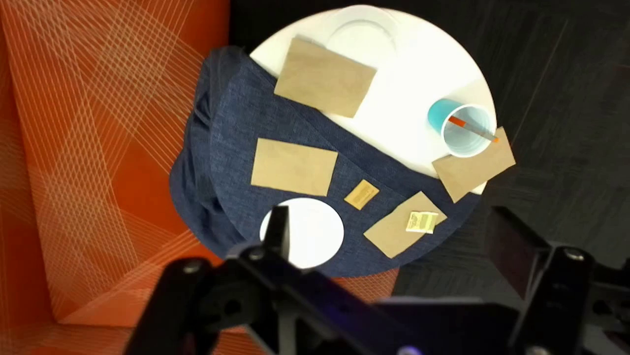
- 0.08 m: is the brown napkin at pixel (325, 80) wider than that? (Y/N)
= Y
- In the real world, how long is the brown napkin at pixel (325, 80) in meters?
= 0.163
- Say the depth of the light blue cup. Measure in meters.
= 0.657
